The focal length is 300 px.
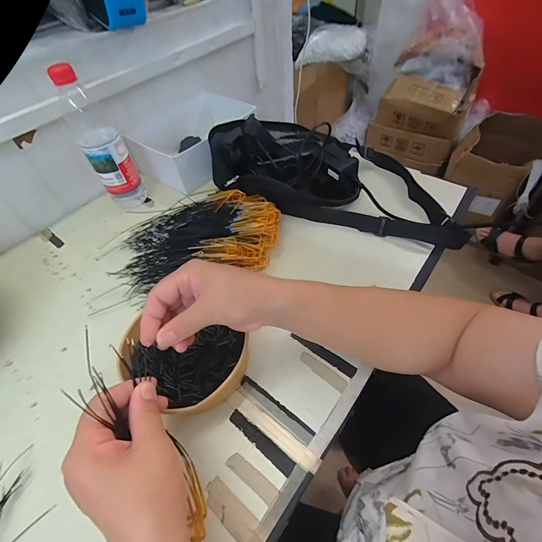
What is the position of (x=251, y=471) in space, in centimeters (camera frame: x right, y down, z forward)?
(-1.9, 19.6, 29.0)

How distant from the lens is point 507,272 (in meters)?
1.333

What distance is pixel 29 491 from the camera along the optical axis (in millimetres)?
293

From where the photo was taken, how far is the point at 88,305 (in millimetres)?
432

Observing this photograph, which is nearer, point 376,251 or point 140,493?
point 140,493

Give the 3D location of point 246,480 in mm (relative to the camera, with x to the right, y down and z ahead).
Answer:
(-23, 202, 285)

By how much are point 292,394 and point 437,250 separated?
30.3 cm

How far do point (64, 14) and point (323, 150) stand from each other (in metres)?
0.466

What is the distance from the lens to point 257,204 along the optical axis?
49.5 cm

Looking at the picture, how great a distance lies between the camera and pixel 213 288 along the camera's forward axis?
268 millimetres

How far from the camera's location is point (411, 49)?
1419 millimetres

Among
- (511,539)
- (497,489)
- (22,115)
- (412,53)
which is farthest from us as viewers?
(412,53)

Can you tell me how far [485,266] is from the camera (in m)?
1.319

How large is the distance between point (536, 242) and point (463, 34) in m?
0.842

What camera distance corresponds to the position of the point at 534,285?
1309 millimetres

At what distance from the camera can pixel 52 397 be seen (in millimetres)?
355

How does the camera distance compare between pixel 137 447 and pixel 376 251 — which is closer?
pixel 137 447

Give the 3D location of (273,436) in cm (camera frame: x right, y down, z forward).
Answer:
(0.3, 17.2, 30.7)

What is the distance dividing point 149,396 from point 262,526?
0.154 meters

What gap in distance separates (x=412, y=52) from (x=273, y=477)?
183.3 centimetres

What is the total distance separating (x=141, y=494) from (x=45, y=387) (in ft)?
0.825

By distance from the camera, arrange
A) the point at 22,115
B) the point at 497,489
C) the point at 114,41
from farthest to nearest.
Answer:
the point at 114,41 > the point at 22,115 > the point at 497,489

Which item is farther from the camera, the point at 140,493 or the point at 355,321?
the point at 355,321
